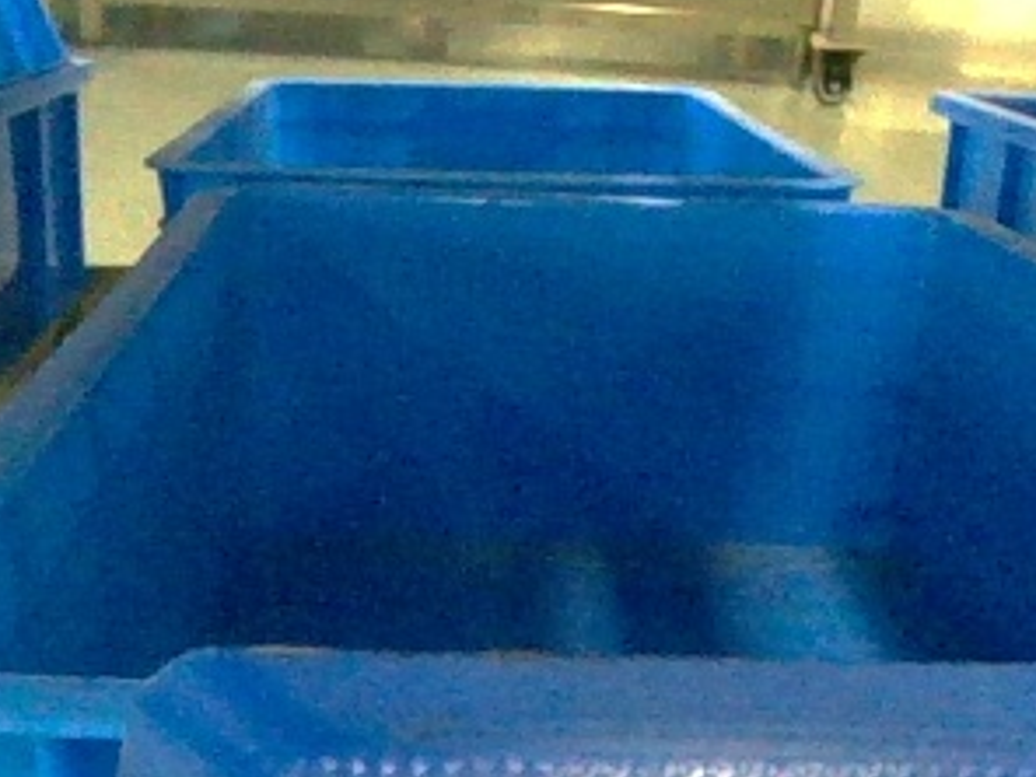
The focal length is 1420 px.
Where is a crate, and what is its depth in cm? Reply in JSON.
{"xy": [344, 134], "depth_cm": 101.6}
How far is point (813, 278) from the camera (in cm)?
59.4
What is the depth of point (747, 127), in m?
0.82
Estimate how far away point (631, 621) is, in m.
0.58
